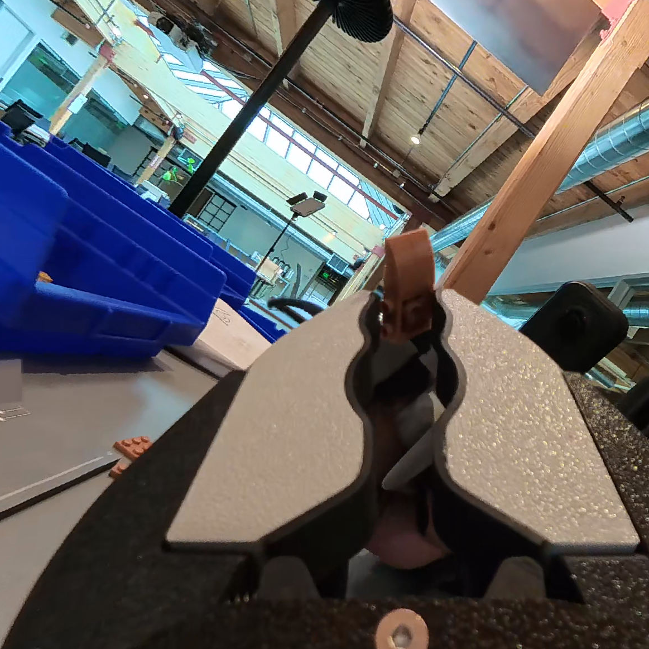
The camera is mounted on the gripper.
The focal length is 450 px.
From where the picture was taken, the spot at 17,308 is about 271 millimeters away.
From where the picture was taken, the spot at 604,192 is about 3634 millimeters away.
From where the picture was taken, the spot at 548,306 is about 242 millimeters away.
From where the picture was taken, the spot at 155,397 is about 376 millimeters away.
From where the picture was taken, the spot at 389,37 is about 3950 millimeters away.
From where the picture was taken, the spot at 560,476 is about 65 millimeters away.
